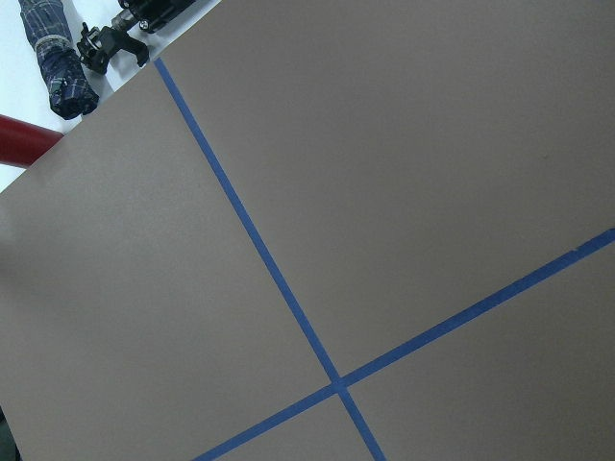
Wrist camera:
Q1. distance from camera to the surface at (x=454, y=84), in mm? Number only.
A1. 400

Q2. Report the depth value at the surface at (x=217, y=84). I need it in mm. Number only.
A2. 475

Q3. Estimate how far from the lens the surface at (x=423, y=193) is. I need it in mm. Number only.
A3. 405

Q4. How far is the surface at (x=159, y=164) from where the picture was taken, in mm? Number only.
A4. 495

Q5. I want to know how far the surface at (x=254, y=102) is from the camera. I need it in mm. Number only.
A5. 461

